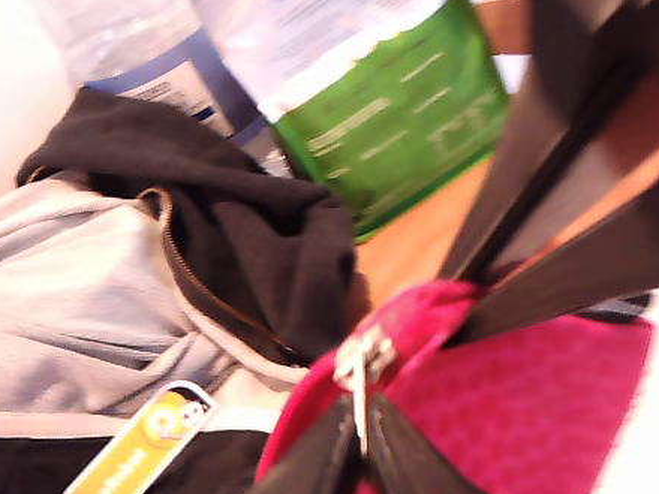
Depth of pixel 279,63 from the viewer (centimetres)?
Answer: 47.3 cm.
Find the distance between pixel 375,98 and the camera. In centimetres, please.
Answer: 48.4 cm.
I want to know how far pixel 599,324 is from the camera. In centimetres, please.
Answer: 18.9 cm.
